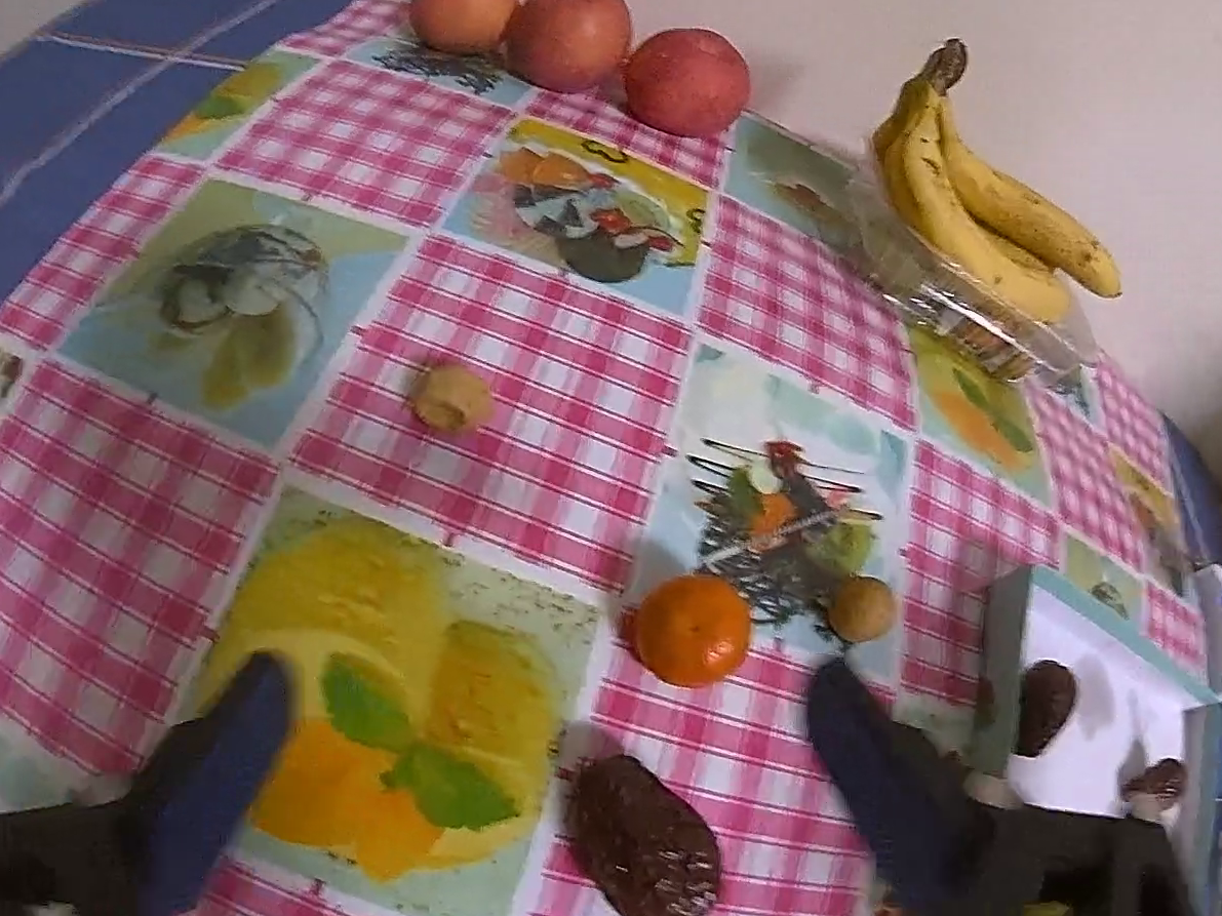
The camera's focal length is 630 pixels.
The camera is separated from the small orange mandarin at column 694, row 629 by 17.9 cm.
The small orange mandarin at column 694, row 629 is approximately 3.6 cm in width.
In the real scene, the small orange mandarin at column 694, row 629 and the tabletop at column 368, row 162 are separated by 25.2 cm, point to point.
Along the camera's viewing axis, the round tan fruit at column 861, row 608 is 20.5 cm out.
